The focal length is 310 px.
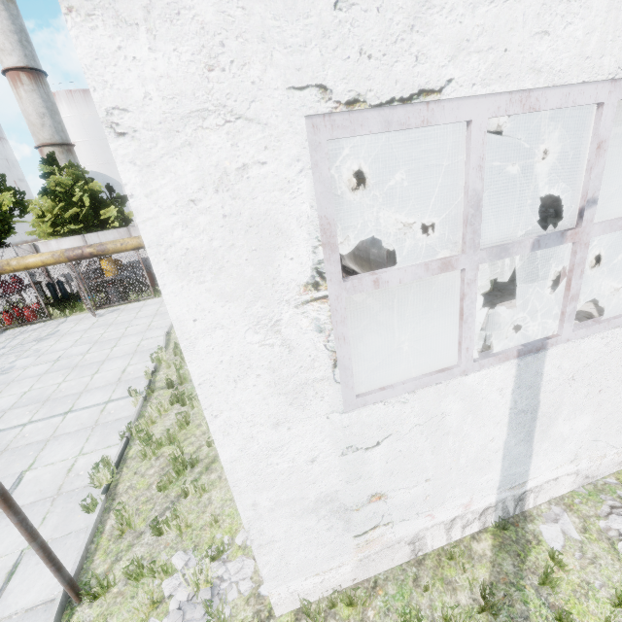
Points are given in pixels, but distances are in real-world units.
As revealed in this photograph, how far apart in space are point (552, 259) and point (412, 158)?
11642 millimetres

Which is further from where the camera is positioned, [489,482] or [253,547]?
[489,482]

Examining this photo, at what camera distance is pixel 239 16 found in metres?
1.78

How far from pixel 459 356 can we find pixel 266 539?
2806 mm

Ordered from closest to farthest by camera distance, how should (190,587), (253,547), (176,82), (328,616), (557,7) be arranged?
(176,82) < (557,7) < (253,547) < (328,616) < (190,587)

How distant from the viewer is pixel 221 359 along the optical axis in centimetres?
247

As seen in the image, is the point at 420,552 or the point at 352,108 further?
the point at 420,552

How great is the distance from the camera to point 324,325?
2.61 meters

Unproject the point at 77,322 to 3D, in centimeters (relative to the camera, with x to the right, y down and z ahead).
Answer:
(-1183, 57, 1574)

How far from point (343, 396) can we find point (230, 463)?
3.93 feet

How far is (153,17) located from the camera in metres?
1.69

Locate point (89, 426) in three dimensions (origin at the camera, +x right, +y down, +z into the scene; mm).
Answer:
(-5549, 2890, 7805)

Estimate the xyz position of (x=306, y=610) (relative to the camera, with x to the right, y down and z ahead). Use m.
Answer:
(-0.05, 3.54, 3.67)

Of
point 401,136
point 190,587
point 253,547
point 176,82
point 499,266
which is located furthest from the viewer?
point 401,136

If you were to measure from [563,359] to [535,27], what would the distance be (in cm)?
318

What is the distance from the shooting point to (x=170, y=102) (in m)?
1.83

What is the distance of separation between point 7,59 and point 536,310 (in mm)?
78056

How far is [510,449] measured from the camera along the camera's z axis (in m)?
3.90

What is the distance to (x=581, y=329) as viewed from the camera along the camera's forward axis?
11.6 ft

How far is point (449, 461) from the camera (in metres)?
3.66

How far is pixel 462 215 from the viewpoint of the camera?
8.91 ft

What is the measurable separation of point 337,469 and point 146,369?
8341 millimetres

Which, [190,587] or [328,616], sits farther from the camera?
[190,587]
